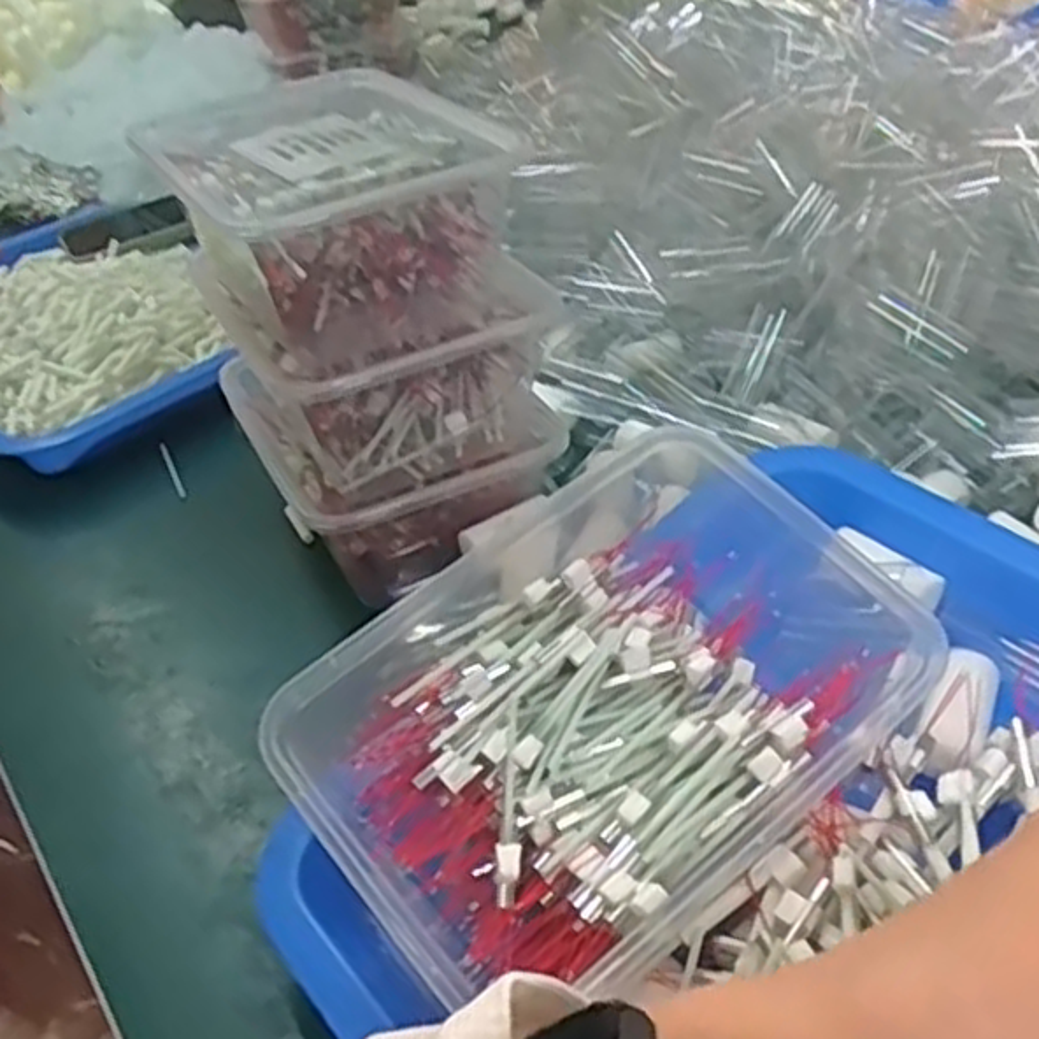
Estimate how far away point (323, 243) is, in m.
0.418
